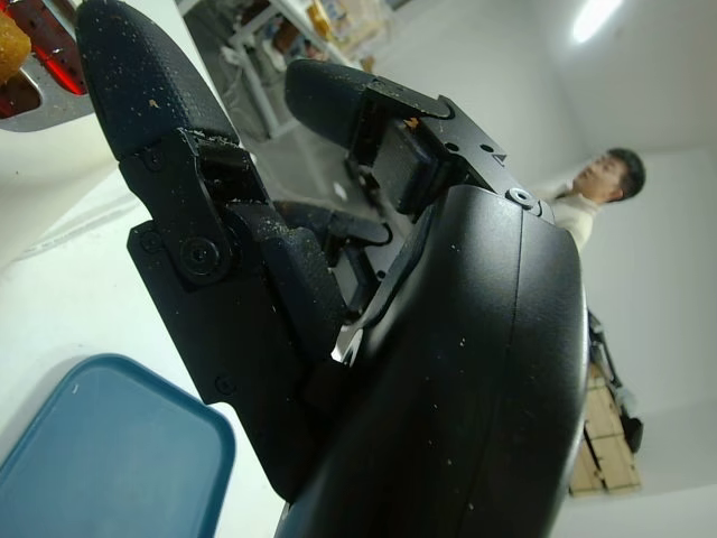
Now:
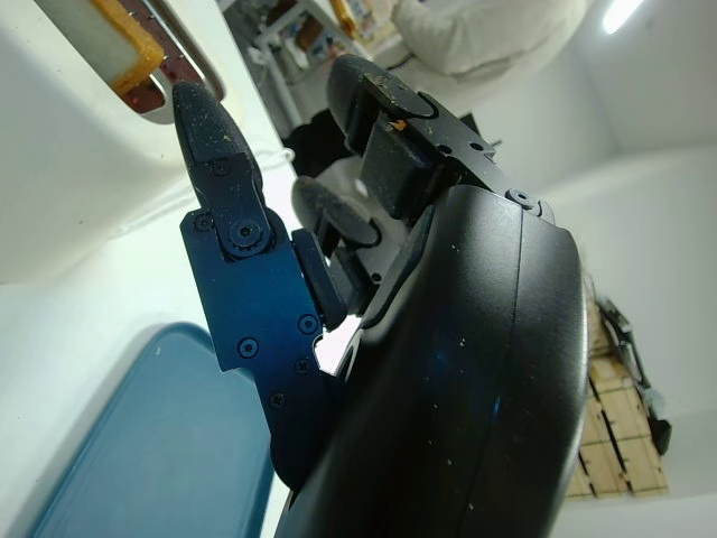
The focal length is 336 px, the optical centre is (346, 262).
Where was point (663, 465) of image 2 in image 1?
[636, 463]
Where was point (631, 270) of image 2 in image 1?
[602, 272]
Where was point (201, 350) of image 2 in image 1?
[131, 384]
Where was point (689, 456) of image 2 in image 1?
[661, 453]
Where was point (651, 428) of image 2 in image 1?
[623, 427]
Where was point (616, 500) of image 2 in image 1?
[592, 498]
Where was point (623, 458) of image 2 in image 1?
[597, 457]
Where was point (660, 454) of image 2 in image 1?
[633, 452]
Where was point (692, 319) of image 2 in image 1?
[661, 320]
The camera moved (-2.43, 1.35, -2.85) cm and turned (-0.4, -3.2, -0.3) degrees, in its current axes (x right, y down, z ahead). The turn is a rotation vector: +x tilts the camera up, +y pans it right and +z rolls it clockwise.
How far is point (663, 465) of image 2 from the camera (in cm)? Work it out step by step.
Same point in image 1: (636, 463)
Lens distortion: too large to triangulate
Depth ≈ 276.9 cm
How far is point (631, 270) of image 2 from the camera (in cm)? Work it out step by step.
Same point in image 1: (602, 272)
Lens distortion: small
Without the rotation = (602, 272) rotated by (0.4, 3.2, 0.3) degrees = (633, 272)
Disparity in x = 633 - 631 = 2 px, too small to triangulate
Depth ≈ 281.7 cm
